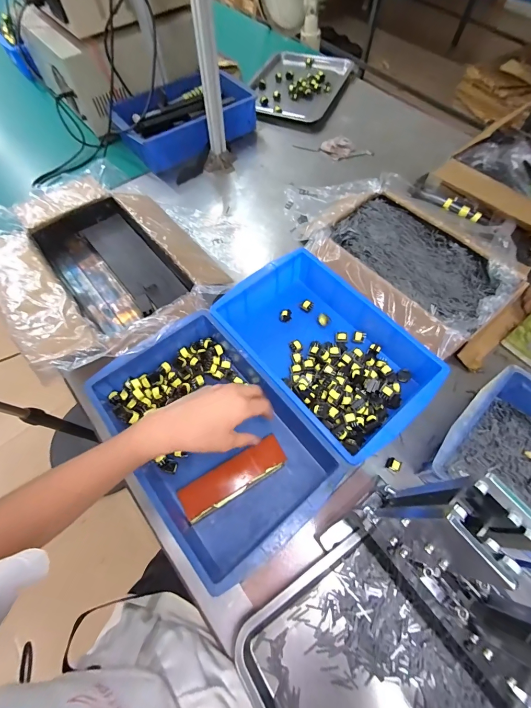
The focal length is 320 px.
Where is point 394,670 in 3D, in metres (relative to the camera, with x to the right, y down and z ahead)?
(0.163, 0.401, 0.401)

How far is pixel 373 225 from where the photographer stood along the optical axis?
0.694m

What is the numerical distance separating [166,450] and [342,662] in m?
0.358

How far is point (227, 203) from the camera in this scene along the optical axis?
0.831 m

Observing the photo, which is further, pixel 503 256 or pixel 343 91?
pixel 343 91

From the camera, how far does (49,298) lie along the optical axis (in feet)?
1.918

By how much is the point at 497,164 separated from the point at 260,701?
113.8 centimetres

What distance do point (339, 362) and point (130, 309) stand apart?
449 millimetres

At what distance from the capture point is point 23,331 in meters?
0.527

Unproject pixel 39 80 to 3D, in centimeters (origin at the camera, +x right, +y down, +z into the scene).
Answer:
(-74.7, -90.6, 104.7)

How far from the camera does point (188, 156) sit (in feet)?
2.841

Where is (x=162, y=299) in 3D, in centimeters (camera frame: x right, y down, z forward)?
(-21.7, -11.4, 66.8)

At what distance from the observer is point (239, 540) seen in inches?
18.62

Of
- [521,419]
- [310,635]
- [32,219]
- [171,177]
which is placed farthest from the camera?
[171,177]

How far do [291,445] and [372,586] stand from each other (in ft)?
0.723

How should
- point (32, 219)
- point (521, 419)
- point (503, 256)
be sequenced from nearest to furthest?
point (521, 419) → point (503, 256) → point (32, 219)

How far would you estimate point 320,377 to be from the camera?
1.761ft

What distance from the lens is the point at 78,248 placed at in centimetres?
75.3

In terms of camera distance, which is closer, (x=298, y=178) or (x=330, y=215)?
(x=330, y=215)

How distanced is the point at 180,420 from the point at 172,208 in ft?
2.101

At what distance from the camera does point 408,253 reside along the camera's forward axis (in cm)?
65.2

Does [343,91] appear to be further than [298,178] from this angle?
Yes

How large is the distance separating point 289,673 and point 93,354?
0.525 m
